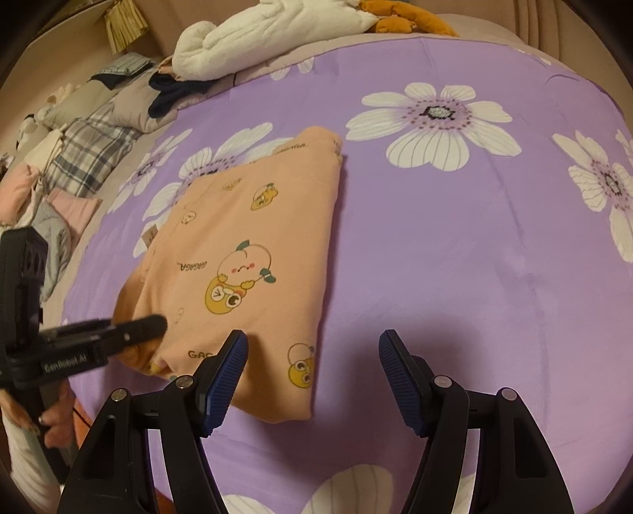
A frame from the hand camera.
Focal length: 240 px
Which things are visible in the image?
A floral purple sheet, folded peach fabric, piles of cloth items, black gripper jaws, a second handheld device and part of a person's hand.
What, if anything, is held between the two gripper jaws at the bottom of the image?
Nothing; the jaws are open.
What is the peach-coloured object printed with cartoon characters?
It is a folded piece of fabric, possibly a garment.
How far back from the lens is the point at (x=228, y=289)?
about 0.142 metres
